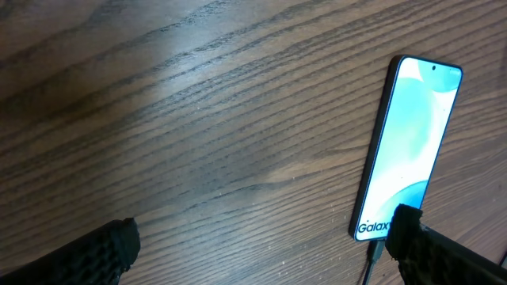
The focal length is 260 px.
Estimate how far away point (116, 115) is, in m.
0.135
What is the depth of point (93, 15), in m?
0.120
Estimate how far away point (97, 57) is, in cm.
12.5
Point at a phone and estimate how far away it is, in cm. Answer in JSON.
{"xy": [423, 80], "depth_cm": 19.7}
